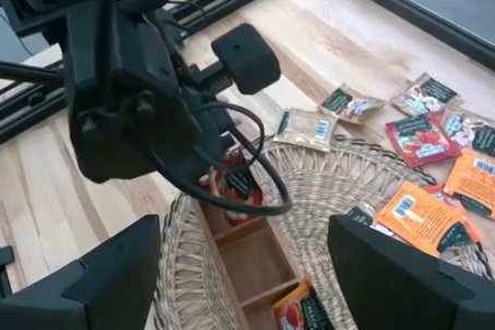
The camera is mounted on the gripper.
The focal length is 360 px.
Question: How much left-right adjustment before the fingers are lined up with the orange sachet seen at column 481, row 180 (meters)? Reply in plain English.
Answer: The lateral shift required before the jaws line up with the orange sachet seen at column 481, row 180 is 0.31 meters to the right.

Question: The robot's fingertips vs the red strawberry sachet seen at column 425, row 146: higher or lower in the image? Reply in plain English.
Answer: In the image, the robot's fingertips appear lower than the red strawberry sachet seen at column 425, row 146.

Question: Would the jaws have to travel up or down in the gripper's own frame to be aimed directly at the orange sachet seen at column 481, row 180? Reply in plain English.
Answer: In the gripper's frame, pointing straight at the orange sachet seen at column 481, row 180 requires the gripper to move down.

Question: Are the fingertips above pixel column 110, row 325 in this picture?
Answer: Yes.

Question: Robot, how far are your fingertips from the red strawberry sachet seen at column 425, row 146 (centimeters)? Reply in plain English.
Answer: Right now, the red strawberry sachet seen at column 425, row 146 is 44 centimeters from the gripper tips.

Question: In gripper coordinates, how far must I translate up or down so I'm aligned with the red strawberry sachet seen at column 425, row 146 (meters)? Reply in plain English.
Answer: The up/down move of the end effector in its own frame that lines it up with the red strawberry sachet seen at column 425, row 146 is 0.08 meters down.

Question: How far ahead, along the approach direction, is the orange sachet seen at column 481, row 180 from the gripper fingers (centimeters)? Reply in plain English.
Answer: Counting only the direction the gripper points, the orange sachet seen at column 481, row 180 is ahead of the jaw tips by 29 centimeters.

